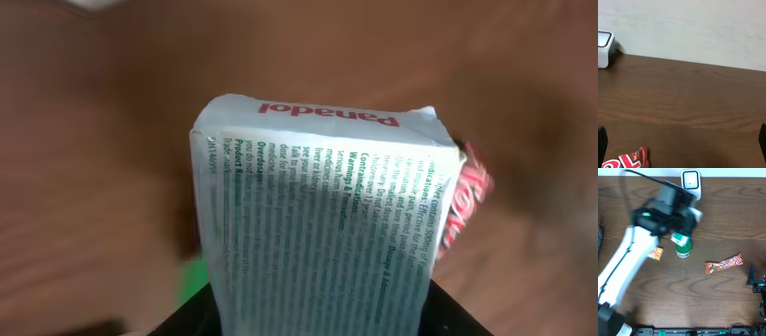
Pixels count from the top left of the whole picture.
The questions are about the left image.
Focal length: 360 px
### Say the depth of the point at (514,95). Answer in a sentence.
The point at (514,95) sits about 37.7 cm away.

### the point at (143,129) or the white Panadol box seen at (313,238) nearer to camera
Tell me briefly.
The white Panadol box seen at (313,238), I think.

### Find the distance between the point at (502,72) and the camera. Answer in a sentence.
The depth is 37.8 cm.

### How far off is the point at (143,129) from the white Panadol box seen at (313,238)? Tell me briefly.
Best guess: 27.6 cm.

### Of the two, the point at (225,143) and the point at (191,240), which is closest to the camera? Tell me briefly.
Should be the point at (225,143).

